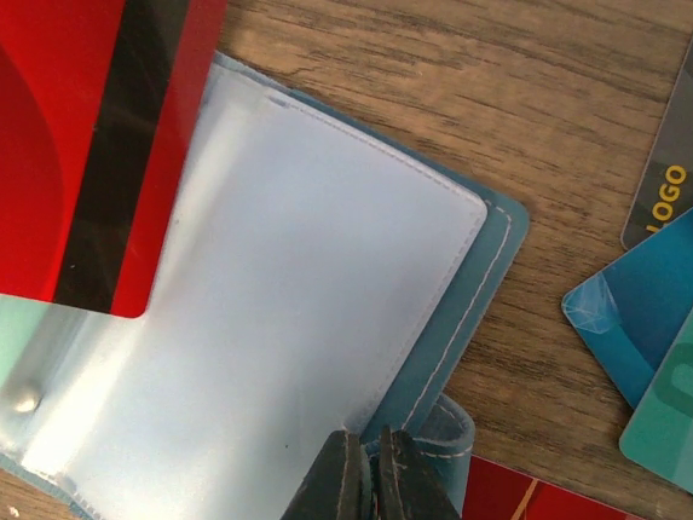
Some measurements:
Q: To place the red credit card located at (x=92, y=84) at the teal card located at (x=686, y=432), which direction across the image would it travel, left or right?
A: right
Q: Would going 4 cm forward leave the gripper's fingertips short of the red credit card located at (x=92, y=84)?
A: no
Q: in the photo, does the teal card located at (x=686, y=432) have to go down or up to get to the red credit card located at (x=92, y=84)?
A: up
